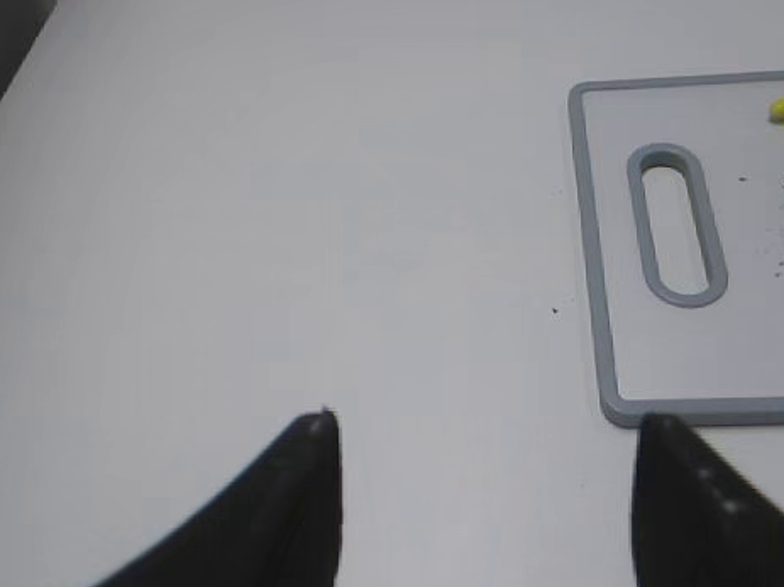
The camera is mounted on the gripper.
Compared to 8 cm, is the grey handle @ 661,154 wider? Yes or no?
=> no
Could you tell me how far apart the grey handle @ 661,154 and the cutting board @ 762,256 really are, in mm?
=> 86 mm or so.
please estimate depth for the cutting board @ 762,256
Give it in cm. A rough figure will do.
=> The camera is 42 cm from the cutting board @ 762,256.
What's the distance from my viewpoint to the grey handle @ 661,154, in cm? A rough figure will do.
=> I'd say 47 cm.
